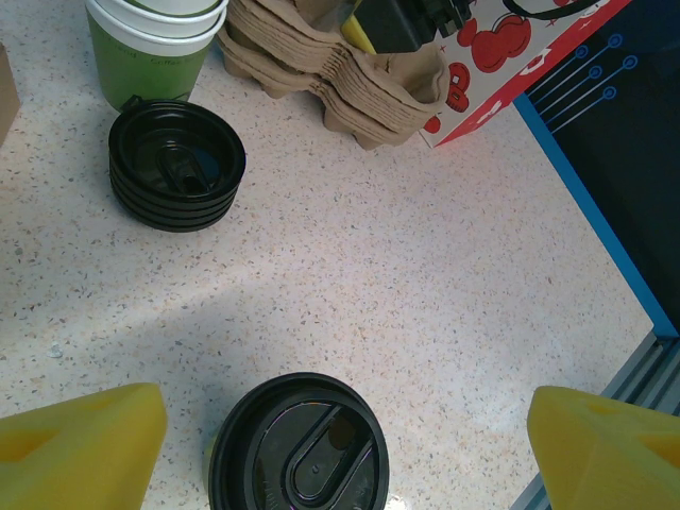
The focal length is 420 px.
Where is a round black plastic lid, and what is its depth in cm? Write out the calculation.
Position in the image: (173, 149)
Endpoints: (109, 153), (244, 153)
Apparent size = 244 - 109 = 135 px
Actual size ≈ 8.9 cm
Distance from the camera = focal length × actual size / apparent size = 420 × 8.9 / 135 = 27.7 cm
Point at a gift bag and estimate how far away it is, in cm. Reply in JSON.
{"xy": [511, 41], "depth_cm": 38.9}
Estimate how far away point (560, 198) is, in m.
0.594
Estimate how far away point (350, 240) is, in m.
0.393
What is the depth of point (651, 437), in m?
0.069
